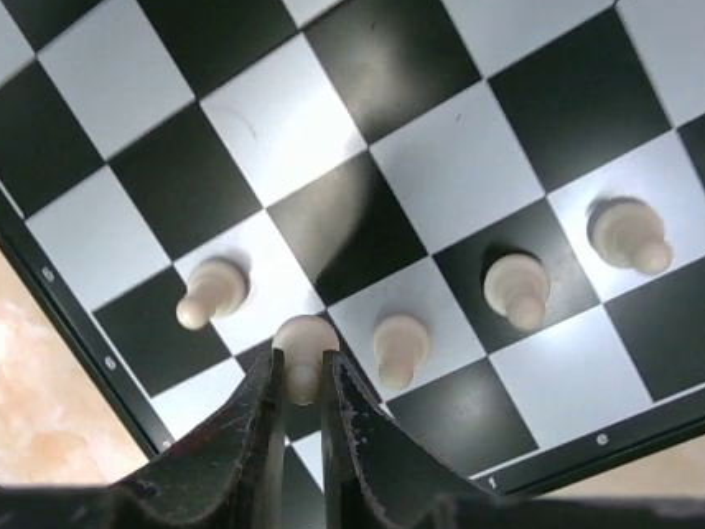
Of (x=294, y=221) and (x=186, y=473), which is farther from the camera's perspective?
(x=294, y=221)

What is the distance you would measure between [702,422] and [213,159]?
0.144 meters

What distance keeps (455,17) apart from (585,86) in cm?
3.4

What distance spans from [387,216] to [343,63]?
3.9cm

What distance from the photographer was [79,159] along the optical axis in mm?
171

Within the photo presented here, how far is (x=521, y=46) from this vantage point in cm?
15.0

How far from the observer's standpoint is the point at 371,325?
175 millimetres

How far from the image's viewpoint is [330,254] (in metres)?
0.170

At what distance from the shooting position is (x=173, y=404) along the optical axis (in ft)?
0.626

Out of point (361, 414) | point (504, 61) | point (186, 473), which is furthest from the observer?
point (504, 61)

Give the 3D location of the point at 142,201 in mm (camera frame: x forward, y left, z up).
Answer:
(173, 57, 17)

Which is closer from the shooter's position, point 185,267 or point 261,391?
point 261,391

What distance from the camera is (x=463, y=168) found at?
0.523 ft

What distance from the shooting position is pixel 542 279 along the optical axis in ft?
0.522

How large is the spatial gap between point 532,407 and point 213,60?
0.123 meters

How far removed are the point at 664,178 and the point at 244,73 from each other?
10.3 cm

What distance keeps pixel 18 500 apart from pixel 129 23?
0.151 m

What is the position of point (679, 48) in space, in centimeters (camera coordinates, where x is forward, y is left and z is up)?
(14.6, -7.2, 4.8)

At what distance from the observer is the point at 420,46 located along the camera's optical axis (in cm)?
15.2

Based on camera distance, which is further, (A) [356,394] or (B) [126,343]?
(B) [126,343]

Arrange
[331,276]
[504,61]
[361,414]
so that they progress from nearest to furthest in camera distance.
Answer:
[361,414] → [504,61] → [331,276]

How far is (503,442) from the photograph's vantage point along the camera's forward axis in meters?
0.180

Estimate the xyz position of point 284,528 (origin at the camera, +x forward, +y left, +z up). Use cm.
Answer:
(19.8, 2.1, -8.2)
